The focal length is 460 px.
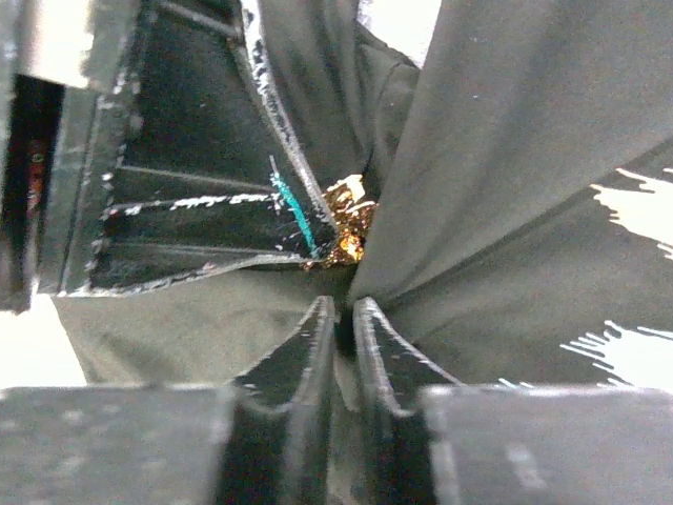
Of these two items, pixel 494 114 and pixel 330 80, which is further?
pixel 330 80

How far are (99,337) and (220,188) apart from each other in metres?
0.11

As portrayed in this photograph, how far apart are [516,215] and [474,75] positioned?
5.0cm

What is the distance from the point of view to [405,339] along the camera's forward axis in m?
0.10

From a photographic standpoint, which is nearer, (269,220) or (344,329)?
(269,220)

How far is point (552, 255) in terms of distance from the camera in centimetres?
15.7

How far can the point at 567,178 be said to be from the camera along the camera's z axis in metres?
0.16

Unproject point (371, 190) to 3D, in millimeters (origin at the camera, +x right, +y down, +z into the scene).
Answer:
(13, -23, 167)

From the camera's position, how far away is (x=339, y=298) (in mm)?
166

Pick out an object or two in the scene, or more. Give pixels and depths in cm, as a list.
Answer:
- gold brooch [350, 219]: 15.1 cm

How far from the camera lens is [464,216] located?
15.7 centimetres

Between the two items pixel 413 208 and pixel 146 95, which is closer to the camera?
pixel 146 95

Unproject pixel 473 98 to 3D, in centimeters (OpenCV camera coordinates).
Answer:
(4.7, -5.3, 15.5)

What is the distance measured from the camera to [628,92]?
0.16 meters

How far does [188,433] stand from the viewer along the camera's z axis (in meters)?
0.04

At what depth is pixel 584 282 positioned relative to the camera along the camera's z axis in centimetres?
15.4

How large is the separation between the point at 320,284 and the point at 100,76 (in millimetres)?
114
